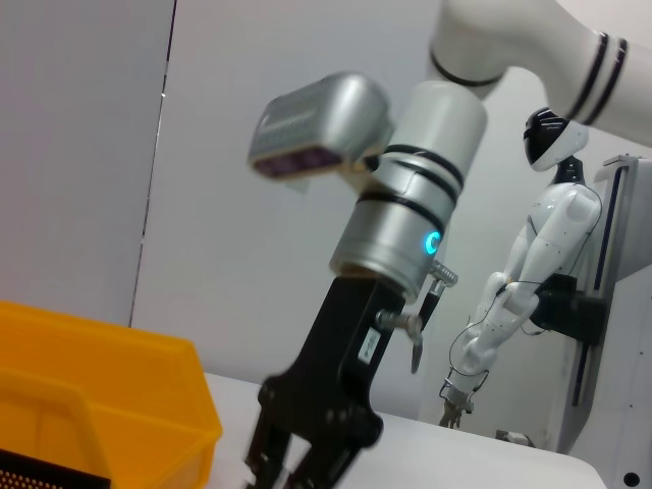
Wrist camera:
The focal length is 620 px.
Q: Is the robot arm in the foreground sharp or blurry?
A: Somewhat blurry
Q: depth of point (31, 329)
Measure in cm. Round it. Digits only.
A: 48
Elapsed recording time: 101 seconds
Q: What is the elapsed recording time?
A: The elapsed recording time is 101 seconds.
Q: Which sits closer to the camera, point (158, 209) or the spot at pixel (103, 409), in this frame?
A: spot at pixel (103, 409)
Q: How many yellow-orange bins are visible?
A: One
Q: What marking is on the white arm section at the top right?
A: It has dark bands running around it.
